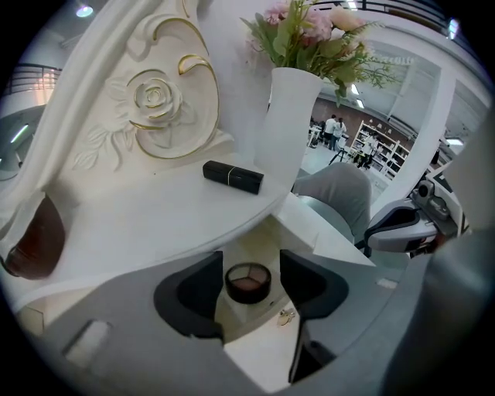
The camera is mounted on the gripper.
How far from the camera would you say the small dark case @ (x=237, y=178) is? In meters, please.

around 0.130 meters

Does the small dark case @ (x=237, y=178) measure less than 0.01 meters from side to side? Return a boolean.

false

